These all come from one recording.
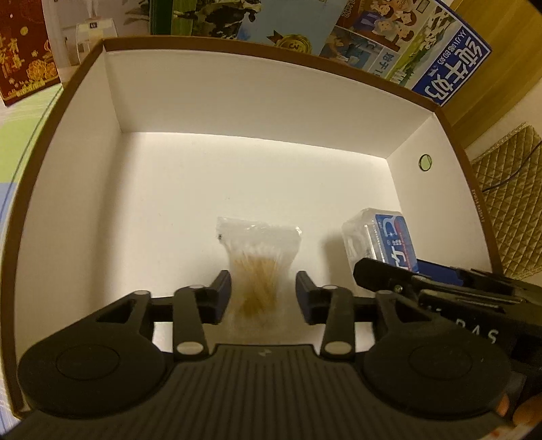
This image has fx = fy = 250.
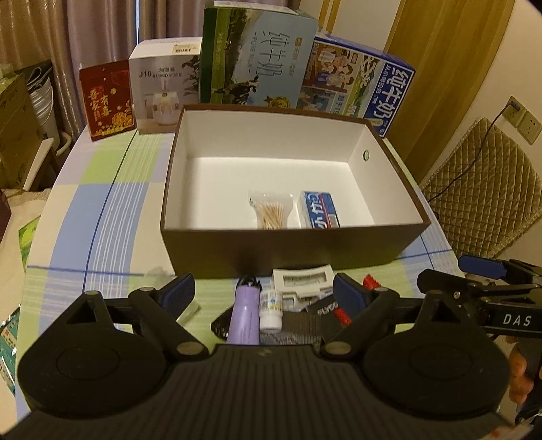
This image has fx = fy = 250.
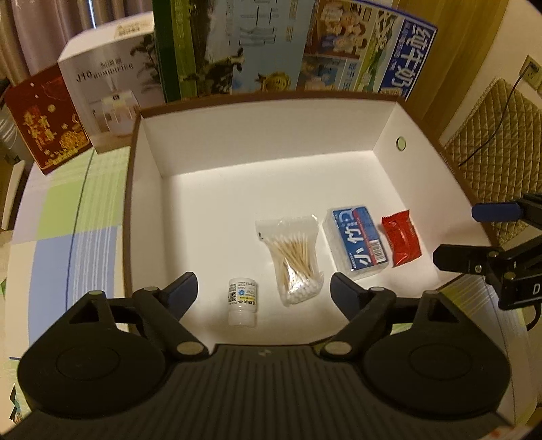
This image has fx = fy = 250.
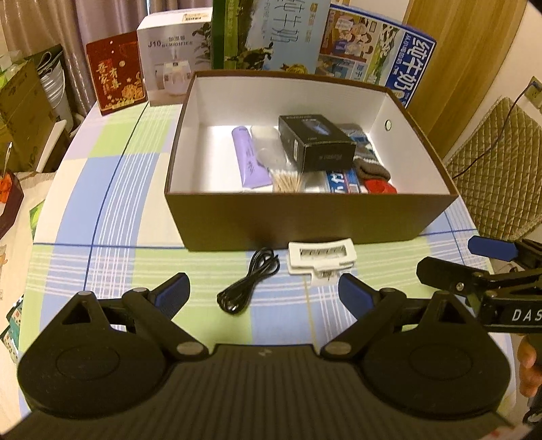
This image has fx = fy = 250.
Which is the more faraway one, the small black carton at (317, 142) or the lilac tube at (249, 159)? the lilac tube
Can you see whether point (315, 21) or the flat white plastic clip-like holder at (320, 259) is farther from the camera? point (315, 21)
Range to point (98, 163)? about 14.4 inches
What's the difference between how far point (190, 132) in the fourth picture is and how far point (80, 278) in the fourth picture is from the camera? about 2.9 inches
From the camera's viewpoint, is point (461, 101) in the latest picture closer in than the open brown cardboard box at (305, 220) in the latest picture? no
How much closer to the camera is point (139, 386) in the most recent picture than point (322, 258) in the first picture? 7.6 inches
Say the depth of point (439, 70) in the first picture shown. about 11.3 inches
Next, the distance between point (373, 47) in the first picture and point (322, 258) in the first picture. about 11.8 inches
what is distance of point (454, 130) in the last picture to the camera about 30.2 inches
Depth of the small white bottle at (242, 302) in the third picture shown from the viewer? about 9.0 inches
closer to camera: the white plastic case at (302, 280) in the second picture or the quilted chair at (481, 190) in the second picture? the white plastic case
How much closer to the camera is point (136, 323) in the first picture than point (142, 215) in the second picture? 11.8 inches
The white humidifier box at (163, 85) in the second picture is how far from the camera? about 15.8 inches
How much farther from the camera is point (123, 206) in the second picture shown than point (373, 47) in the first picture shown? 3.7 inches
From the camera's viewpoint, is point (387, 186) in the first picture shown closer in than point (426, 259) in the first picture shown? no
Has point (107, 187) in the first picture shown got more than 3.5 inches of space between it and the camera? yes
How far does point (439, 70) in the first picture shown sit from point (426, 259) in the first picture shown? about 12.1 inches
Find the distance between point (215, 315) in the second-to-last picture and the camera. about 9.6 inches
